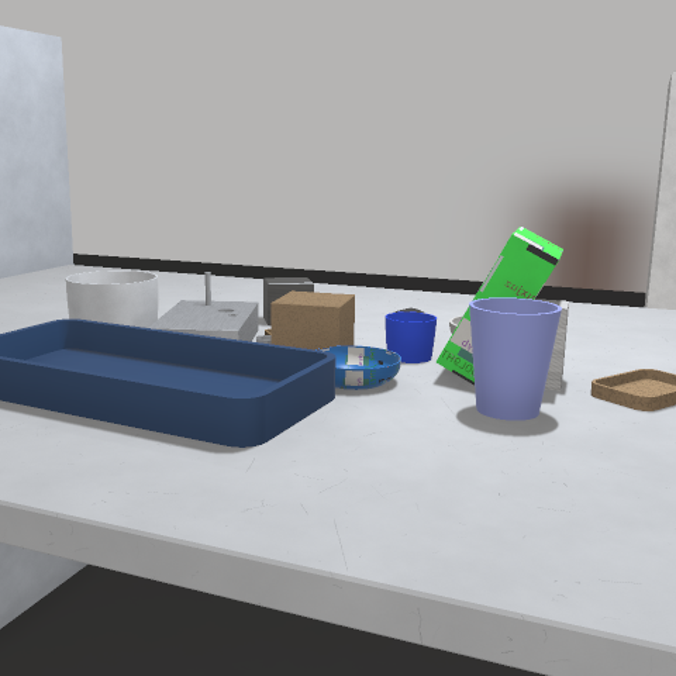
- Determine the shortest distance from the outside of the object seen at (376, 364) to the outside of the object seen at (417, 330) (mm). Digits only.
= 42
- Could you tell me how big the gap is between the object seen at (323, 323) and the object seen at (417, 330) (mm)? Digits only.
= 36
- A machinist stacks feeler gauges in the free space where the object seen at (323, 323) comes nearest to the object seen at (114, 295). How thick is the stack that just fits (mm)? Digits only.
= 160
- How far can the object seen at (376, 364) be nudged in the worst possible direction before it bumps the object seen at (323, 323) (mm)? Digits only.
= 5
